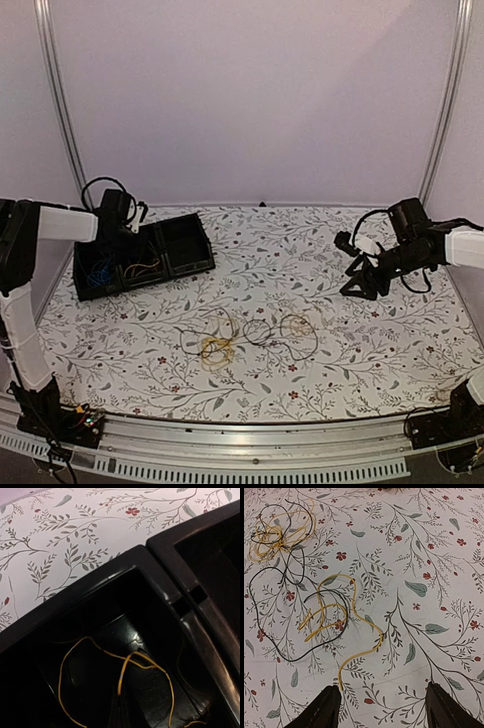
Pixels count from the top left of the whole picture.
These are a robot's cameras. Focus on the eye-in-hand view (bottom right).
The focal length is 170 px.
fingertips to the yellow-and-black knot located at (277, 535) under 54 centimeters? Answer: yes
